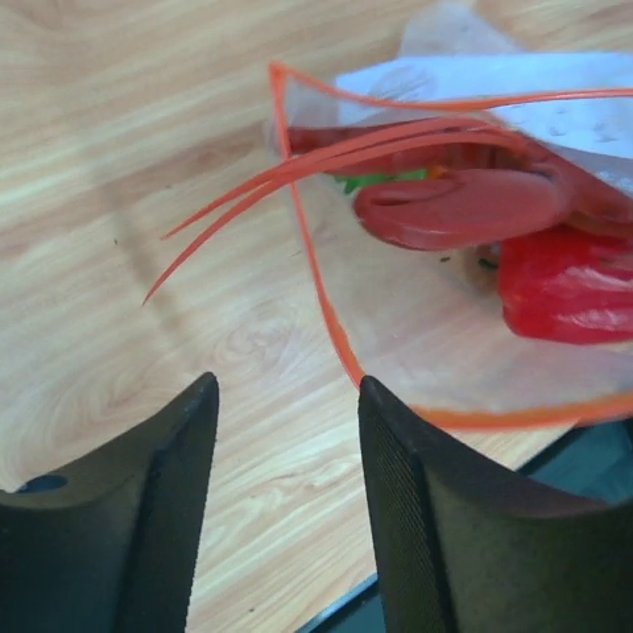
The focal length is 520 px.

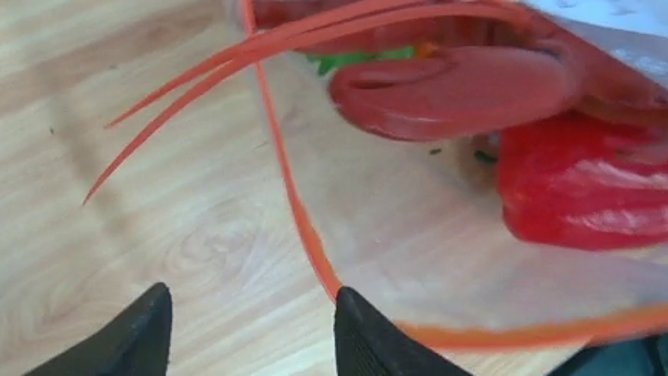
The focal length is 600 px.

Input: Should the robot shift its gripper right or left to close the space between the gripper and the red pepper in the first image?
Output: Right.
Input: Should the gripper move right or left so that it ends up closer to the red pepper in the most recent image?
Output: Right.
